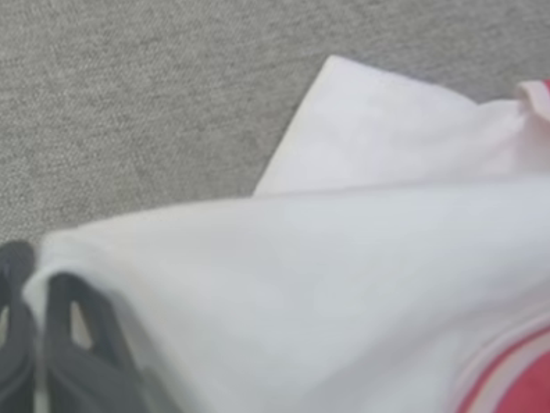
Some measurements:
Give me the range from the camera to the surface at 495,32. Use centimetres. Reply in plain English.
It's roughly 20.0 centimetres from the lens.
I need to know: is the surface at 495,127 over 13 centimetres from the camera?
Yes
What's the distance to the surface at 382,47 from the camera position? Use centimetres. Reply in plain English.
Roughly 18.8 centimetres from the viewpoint.
